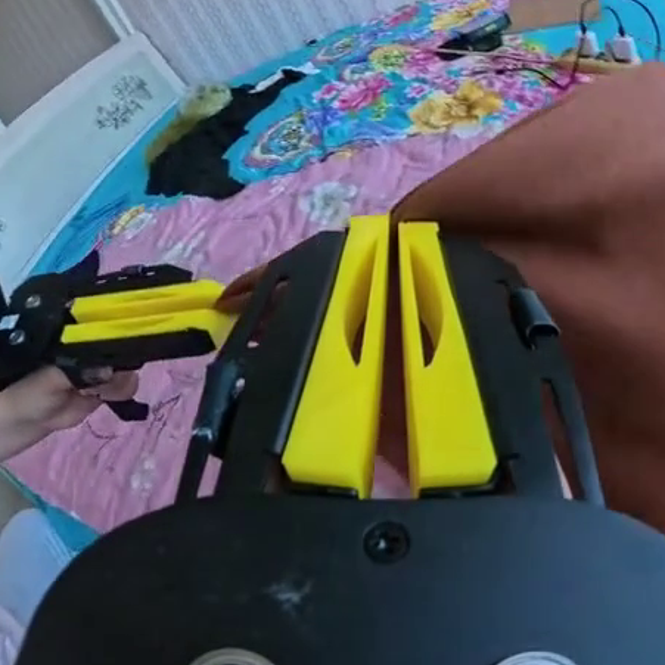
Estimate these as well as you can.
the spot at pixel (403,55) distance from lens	98.7 cm.
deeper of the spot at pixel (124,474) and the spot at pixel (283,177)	The spot at pixel (283,177).
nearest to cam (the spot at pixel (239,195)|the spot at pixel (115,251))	The spot at pixel (239,195).
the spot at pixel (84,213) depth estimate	144.9 cm.
